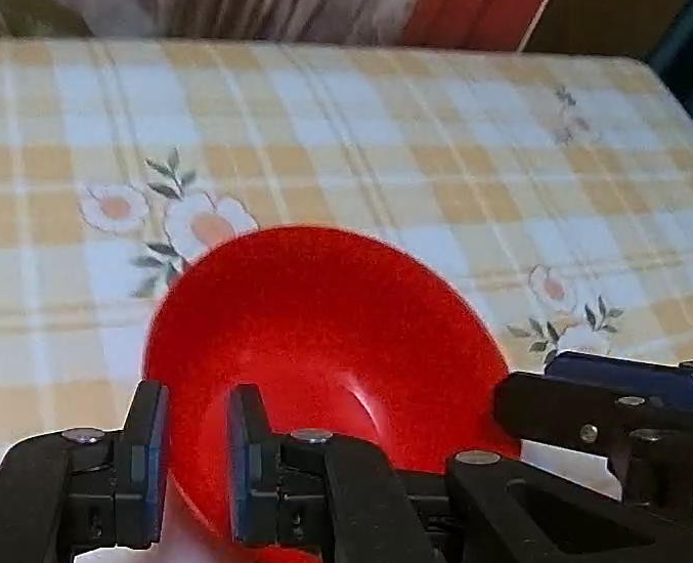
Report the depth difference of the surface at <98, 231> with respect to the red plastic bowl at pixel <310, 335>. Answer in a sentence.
It's 4 cm deeper.
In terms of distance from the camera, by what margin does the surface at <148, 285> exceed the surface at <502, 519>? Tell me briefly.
Around 19 cm deeper.
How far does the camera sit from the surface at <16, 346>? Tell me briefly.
Somewhere near 24 cm.
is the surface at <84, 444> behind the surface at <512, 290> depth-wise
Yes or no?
No
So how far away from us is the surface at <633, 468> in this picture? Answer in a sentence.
I'd estimate 17 cm.
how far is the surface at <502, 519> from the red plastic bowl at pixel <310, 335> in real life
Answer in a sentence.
I'd say 16 cm.
